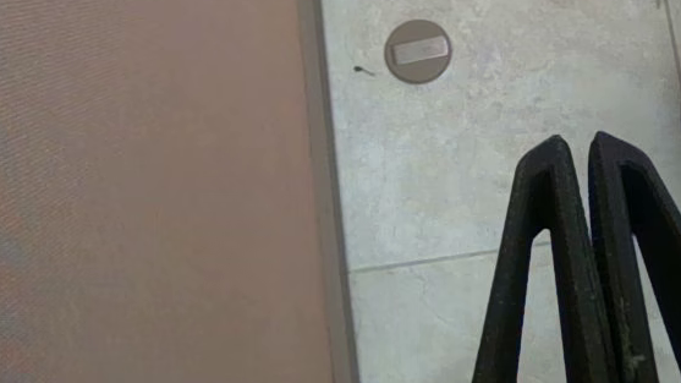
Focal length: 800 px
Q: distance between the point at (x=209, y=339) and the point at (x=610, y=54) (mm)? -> The distance separating the point at (x=209, y=339) and the point at (x=610, y=54) is roughly 431 millimeters.
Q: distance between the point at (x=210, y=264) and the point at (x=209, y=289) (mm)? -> The distance separating the point at (x=210, y=264) and the point at (x=209, y=289) is roughly 13 millimeters.
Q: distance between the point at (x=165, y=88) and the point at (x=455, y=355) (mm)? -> The distance separating the point at (x=165, y=88) and the point at (x=455, y=355) is roughly 336 millimeters.
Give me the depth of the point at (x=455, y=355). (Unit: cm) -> Looking through the camera, the point at (x=455, y=355) is about 63.9 centimeters away.
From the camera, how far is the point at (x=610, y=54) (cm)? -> Measured from the camera, the point at (x=610, y=54) is 66.6 centimeters away.
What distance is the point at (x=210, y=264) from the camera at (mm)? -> The estimated depth of the point at (x=210, y=264) from the camera is 435 millimeters.
